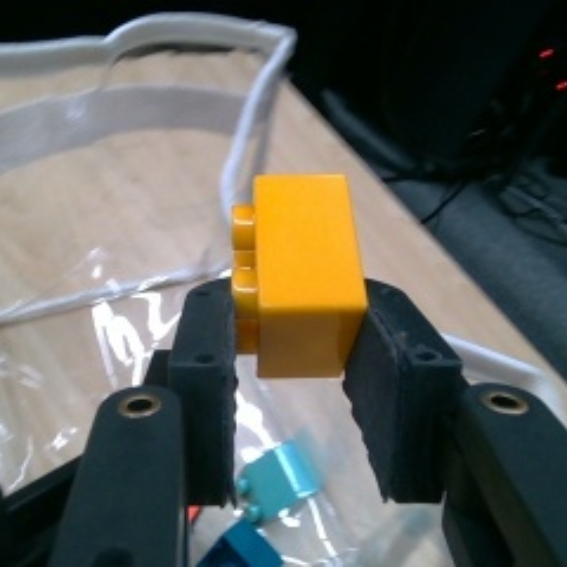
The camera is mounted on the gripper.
- closest to lens, the orange brick at (301, 275) or the teal brick at (279, 473): The orange brick
- the orange brick at (301, 275) size along longest axis: 44 millimetres
- the orange brick at (301, 275) width estimate: 24 millimetres
